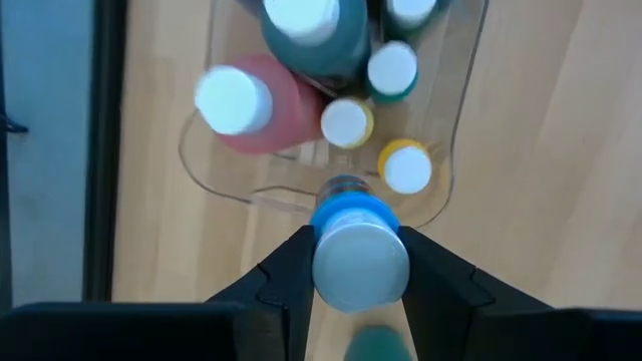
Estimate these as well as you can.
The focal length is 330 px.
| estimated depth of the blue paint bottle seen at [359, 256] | 9 cm. |
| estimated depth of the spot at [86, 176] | 32 cm. |
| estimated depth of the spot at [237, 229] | 33 cm. |
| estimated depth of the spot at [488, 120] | 27 cm. |
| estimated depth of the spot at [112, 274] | 36 cm. |
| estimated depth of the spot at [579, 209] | 27 cm. |
